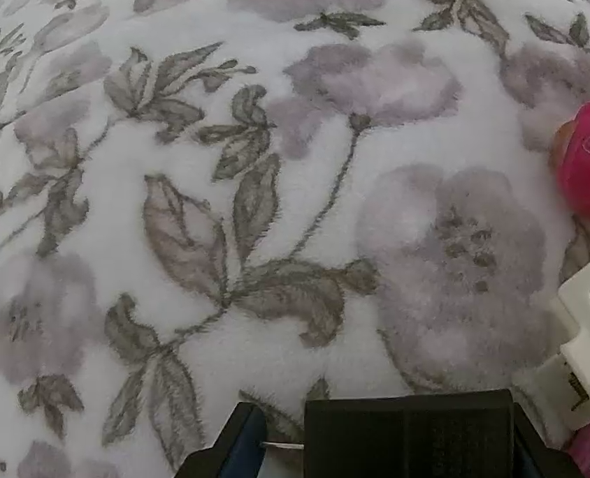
From where the picture was taken, the spot at pixel (x=184, y=203) is about 153 millimeters away.
The camera sees the charger at (x=410, y=471) at a depth of 84 millimeters.
The range from the camera to the spot at pixel (x=351, y=186) is 142 millimeters.
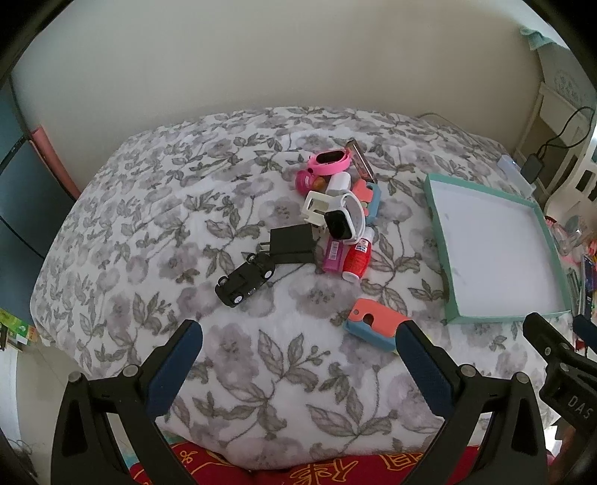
From where the picture was taken, the orange-and-blue case at (x=375, y=323) is about 216 millimeters away.
The camera sees the red bottle at (x=357, y=259) at a depth of 256 millimeters.
The range from the camera to the white smartwatch at (x=341, y=222) is 253 millimeters.
